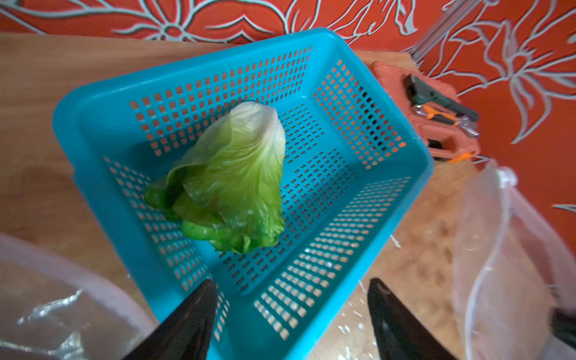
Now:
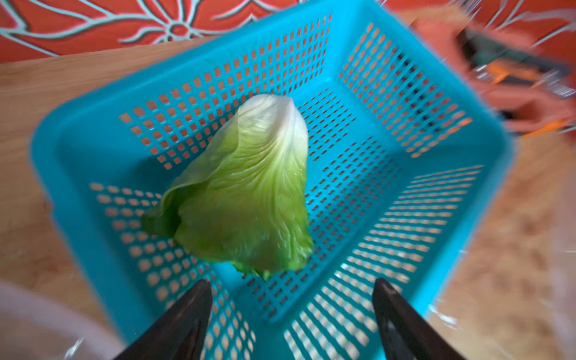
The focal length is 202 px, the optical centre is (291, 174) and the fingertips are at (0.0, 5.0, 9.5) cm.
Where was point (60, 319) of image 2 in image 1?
[62, 271]
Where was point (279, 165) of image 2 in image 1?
[263, 159]
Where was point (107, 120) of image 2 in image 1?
[117, 105]
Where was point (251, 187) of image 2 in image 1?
[241, 173]
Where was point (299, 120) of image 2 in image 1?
[280, 127]
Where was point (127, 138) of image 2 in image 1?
[130, 122]
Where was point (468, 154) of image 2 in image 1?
[403, 169]
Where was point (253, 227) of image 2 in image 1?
[241, 204]
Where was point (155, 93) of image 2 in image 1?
[162, 88]
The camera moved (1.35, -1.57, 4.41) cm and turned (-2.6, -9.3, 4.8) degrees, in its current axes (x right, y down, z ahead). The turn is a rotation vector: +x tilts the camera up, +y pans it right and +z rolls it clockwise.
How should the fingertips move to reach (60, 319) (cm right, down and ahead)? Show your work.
In image 1: (62, 271)
Lens distortion: small
Corrected for the turn = (62, 271) rotated by (2.6, 9.3, -4.8) degrees = (136, 262)
Disparity in x = 136 - 60 = 76 px
Pixels from centre = 136 - 291 = -155 px
Depth = (focal length · move right - pixels from centre · move ahead) / disparity = (202 · 1.35 - (-155) · 4.41) / 76 = (272.7 - (-683.55)) / 76 = 956.25 / 76 = 12.6 cm
Right of the camera ≈ -14.5 cm
Down from the camera ≈ 8.5 cm
Offset = (right, down, depth) - fingertips = (-14.5, 8.5, 12.6) - (0.0, 5.0, 9.5) = (-14.5, 3.5, 3.1) cm
Would the fingertips close on that exact spot? no
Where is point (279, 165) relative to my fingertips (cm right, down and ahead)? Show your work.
In image 1: (263, 159)
Lens distortion: small
Corrected for the turn = (263, 159) rotated by (2.6, 9.3, -4.8) degrees = (294, 151)
Disparity in x = 294 - 279 = 15 px
Pixels from centre = 294 - 291 = 3 px
Depth = (focal length · move right - pixels from centre · move ahead) / disparity = (202 · 1.35 - 3 · 4.41) / 15 = (272.7 - 13.23) / 15 = 259.47 / 15 = 17.3 cm
Right of the camera = (x - centre x) · depth / focal length = (279 - 291) · 17.3 / 202 = -1.0 cm
Down from the camera = (y - centre y) · depth / focal length = (165 - 174) · 17.3 / 202 = -0.8 cm
Offset = (right, down, depth) - fingertips = (-1.0, -0.8, 17.3) - (0.0, 5.0, 9.5) = (-1.0, -5.8, 7.8) cm
Would the fingertips close on that exact spot? no
